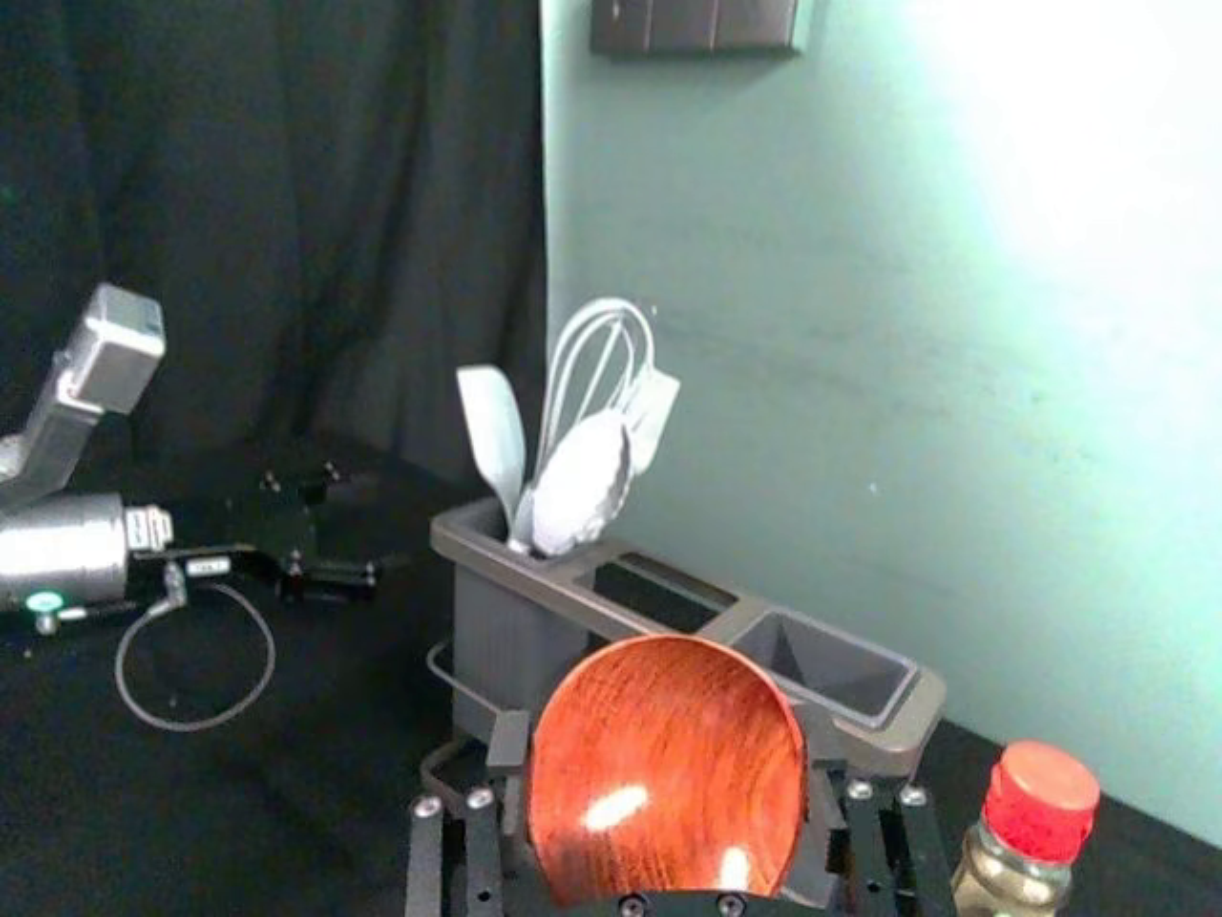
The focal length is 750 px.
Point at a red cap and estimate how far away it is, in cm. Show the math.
Position in the image: (1041, 801)
Edges: (1016, 850), (1065, 753)
Size in the image = √((1065 − 1016)² + (850 − 753)²) = 109 px
Real size ≈ 3.6 cm
Depth = focal length × real size / size in the image = 750 × 3.6 / 109 = 24.8 cm
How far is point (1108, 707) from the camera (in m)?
0.727
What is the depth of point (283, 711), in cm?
46.0
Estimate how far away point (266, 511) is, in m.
0.446
